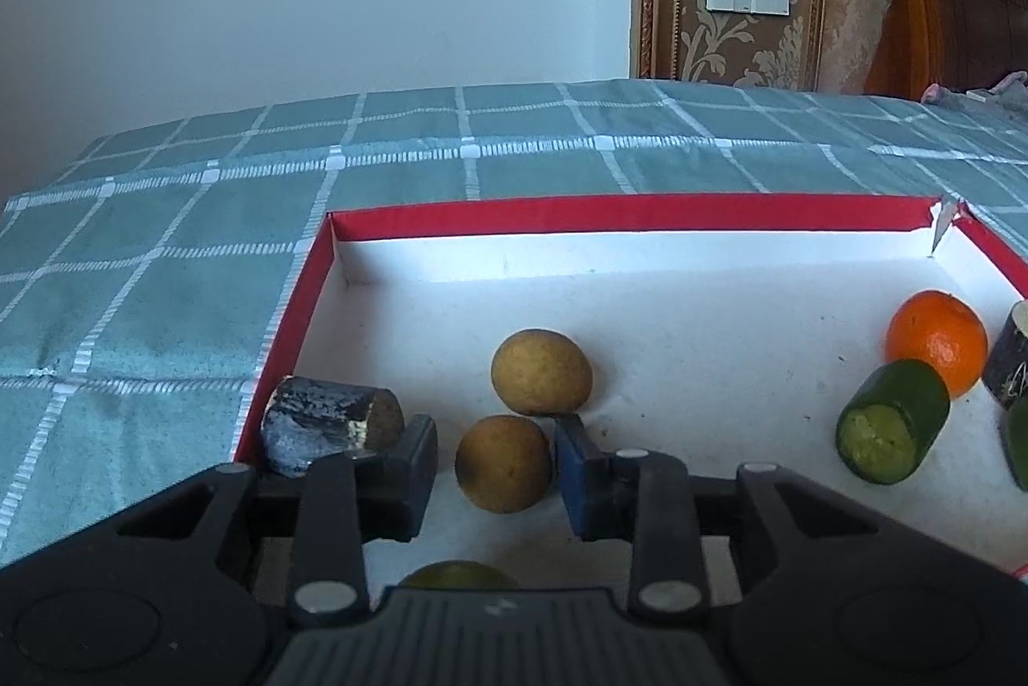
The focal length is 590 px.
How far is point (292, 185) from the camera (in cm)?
35.3
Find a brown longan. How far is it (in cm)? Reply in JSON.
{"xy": [503, 462], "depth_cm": 14.4}
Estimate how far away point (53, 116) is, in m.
0.570
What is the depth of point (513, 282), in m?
0.246
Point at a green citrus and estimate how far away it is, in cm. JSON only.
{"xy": [456, 573], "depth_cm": 11.0}
